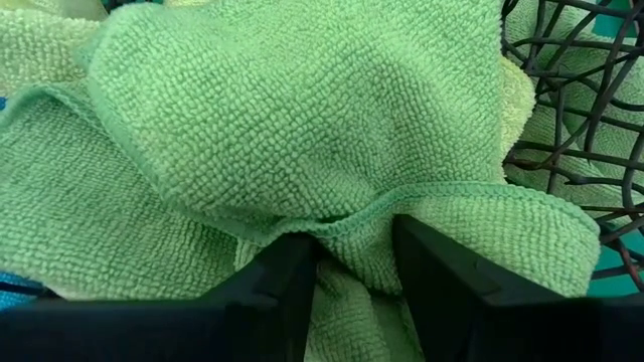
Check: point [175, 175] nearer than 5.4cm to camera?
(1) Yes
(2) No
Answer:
(2) No
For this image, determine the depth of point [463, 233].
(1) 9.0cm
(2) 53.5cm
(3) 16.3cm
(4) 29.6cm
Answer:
(1) 9.0cm
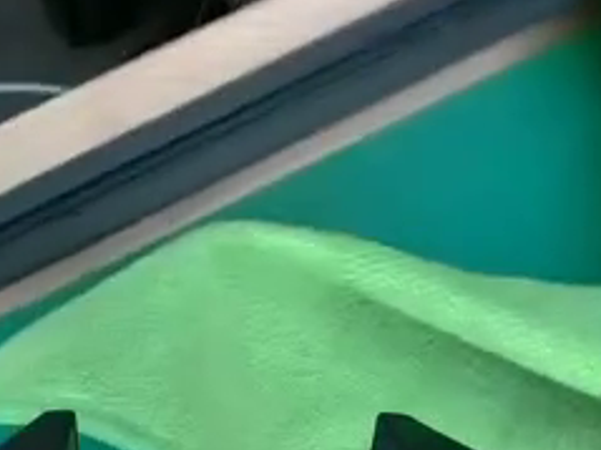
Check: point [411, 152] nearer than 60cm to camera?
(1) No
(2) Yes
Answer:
(2) Yes
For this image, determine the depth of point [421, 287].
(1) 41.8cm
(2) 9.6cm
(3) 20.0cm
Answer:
(3) 20.0cm
